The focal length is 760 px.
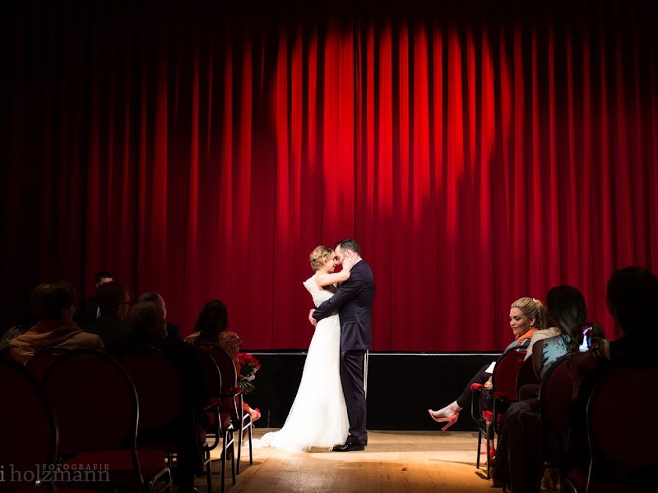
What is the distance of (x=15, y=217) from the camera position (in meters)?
8.44

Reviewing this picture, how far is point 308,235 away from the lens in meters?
8.24

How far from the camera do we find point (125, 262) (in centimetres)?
836

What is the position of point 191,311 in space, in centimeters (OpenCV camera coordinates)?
(-148, 70, 820)

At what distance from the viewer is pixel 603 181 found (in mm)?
8094

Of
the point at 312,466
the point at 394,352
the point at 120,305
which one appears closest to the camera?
the point at 120,305

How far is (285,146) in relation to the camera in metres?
8.36

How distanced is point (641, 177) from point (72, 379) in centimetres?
693

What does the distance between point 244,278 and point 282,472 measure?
336 centimetres

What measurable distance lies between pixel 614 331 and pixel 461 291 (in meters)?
1.63

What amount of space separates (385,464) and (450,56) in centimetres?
477

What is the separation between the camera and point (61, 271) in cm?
838

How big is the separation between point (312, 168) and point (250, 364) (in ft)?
10.6

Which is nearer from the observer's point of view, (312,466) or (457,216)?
(312,466)

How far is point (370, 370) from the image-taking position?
755 cm

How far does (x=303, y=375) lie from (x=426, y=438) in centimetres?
140

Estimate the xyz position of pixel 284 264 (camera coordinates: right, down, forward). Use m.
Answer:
(-0.48, 0.19, 8.21)

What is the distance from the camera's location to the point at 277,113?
840cm

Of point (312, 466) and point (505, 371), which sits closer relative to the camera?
point (505, 371)

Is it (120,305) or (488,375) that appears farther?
(488,375)

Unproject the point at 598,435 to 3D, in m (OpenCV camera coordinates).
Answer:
(0.85, 0.60, 2.39)

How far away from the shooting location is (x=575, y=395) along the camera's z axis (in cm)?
260

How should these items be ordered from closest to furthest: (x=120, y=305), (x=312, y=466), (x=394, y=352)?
(x=120, y=305) < (x=312, y=466) < (x=394, y=352)
